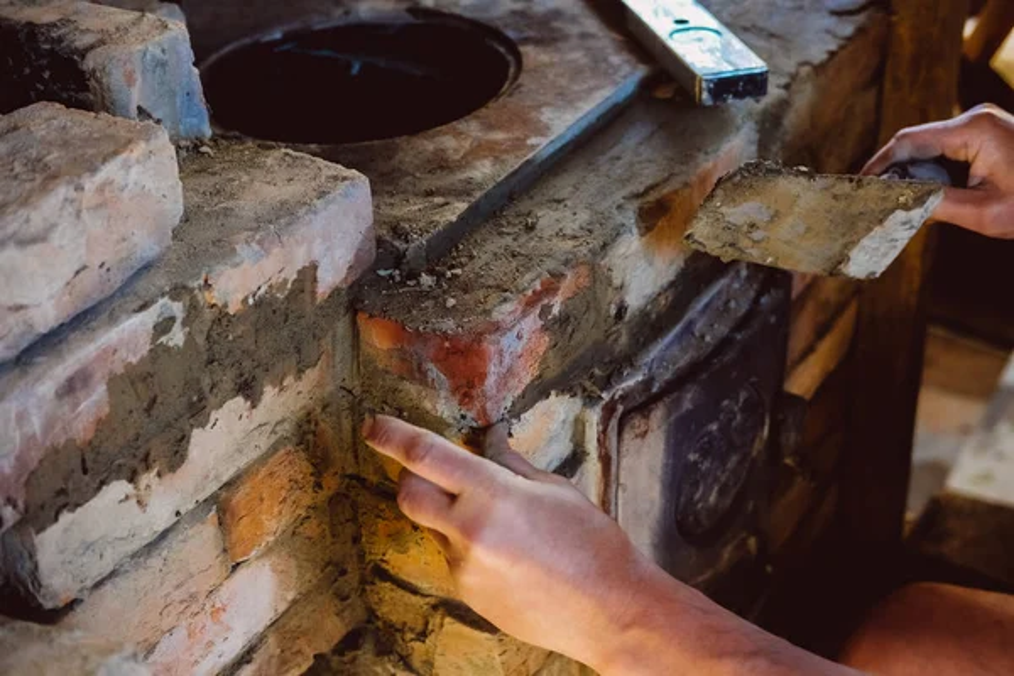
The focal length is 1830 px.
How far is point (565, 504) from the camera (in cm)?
110.7
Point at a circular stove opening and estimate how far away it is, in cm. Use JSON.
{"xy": [360, 78], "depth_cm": 150.2}
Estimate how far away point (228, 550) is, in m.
1.16
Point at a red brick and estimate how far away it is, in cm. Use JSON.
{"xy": [472, 352], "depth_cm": 112.1}
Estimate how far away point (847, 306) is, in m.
1.74
